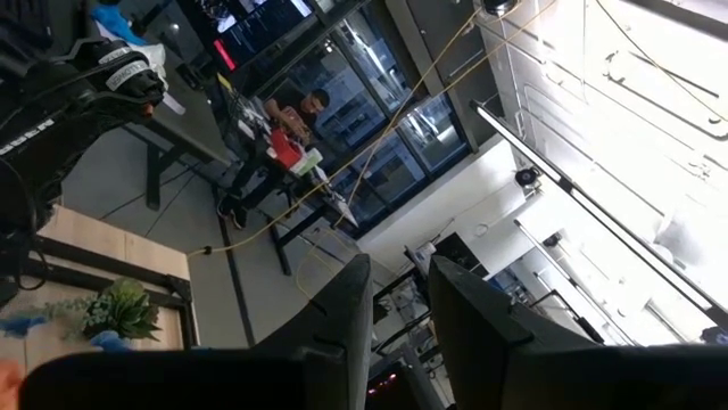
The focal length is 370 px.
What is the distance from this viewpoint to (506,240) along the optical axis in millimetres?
4975

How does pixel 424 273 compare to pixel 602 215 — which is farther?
pixel 424 273

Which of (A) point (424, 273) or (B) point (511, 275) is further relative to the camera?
(B) point (511, 275)

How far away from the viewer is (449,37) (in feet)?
11.986

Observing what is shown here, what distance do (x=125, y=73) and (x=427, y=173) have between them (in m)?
4.532

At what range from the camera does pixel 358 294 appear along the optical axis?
3.10 inches

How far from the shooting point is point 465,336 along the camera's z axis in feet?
0.249

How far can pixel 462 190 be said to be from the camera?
4916 millimetres

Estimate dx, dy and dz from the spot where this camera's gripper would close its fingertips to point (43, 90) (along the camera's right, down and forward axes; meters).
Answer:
(-0.339, -0.132, 0.256)

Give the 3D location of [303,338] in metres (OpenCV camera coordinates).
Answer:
(-0.011, 0.022, 0.061)

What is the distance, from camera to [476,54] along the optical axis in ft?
12.714

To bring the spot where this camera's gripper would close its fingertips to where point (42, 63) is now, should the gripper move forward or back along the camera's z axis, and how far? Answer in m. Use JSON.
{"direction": "forward", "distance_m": 0.259}

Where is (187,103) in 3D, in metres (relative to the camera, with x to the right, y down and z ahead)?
(-0.620, -0.340, 1.234)

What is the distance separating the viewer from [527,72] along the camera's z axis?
11.980 feet

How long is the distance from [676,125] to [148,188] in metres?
3.522

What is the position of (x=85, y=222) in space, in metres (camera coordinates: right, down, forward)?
(-0.586, 0.038, 0.749)

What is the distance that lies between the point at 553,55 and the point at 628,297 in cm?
318.3

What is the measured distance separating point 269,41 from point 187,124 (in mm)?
366

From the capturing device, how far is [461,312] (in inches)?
3.08

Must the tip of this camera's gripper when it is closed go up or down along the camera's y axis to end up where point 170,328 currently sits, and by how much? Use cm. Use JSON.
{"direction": "down", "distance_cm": 23.5}

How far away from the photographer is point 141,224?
2.114m

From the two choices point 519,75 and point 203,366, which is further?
point 519,75

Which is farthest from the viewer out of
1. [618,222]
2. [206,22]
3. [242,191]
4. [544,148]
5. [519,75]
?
[544,148]

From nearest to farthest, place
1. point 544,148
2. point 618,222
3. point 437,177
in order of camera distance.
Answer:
point 618,222
point 544,148
point 437,177

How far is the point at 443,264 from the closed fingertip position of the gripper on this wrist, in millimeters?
16

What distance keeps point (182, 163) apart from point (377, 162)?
2259mm

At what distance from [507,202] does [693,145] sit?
8.677ft
